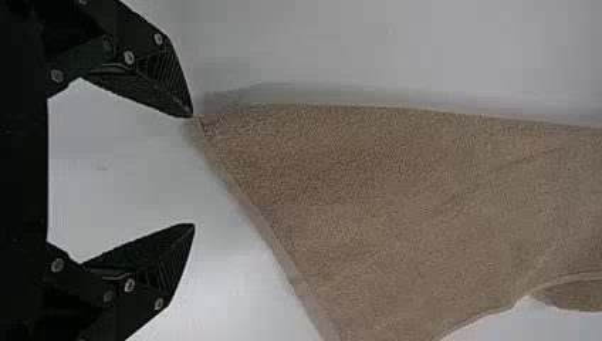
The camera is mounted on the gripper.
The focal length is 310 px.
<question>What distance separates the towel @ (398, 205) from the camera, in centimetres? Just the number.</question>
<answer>26.4</answer>
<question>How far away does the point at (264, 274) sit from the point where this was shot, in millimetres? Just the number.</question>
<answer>266</answer>
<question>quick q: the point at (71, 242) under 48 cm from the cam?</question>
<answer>yes</answer>
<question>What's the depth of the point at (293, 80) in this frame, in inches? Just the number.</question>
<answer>8.6</answer>
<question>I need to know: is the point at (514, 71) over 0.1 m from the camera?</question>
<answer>yes</answer>
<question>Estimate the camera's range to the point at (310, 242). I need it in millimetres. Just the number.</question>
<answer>258</answer>
